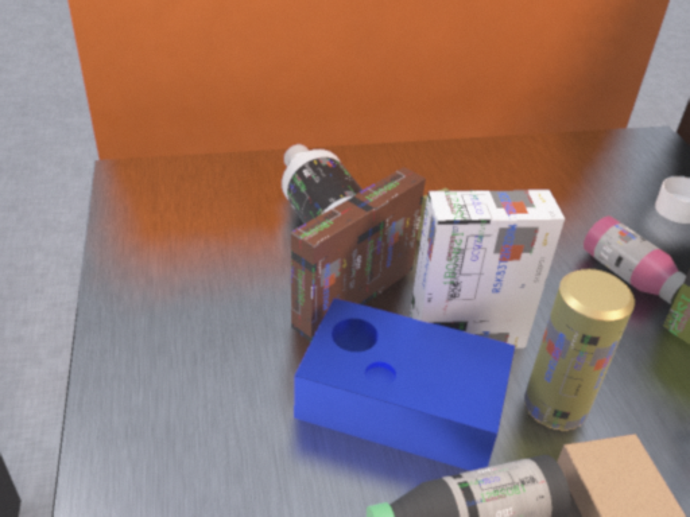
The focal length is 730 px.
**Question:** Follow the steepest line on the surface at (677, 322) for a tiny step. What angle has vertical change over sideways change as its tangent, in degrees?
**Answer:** 90

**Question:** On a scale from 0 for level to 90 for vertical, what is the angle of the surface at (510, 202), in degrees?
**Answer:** 0

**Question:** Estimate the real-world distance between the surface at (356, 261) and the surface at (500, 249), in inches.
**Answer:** 5.2

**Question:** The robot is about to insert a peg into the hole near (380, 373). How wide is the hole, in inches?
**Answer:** 1.0

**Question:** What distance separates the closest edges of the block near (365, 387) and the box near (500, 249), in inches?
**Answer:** 0.5

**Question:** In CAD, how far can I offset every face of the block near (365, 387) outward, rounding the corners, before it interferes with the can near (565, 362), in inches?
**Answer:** 0.7

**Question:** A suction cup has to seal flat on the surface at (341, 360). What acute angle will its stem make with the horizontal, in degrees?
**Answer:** 90

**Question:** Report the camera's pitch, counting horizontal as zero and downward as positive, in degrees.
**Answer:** 40

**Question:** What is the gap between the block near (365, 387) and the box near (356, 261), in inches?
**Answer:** 0.4

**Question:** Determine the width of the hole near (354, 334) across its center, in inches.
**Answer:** 1.5

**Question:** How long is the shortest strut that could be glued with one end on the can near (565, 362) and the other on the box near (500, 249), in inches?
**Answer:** 1.6

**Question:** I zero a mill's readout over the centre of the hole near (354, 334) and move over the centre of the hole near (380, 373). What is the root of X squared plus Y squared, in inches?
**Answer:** 1.8

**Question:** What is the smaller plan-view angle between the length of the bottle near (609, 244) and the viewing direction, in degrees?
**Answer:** 36

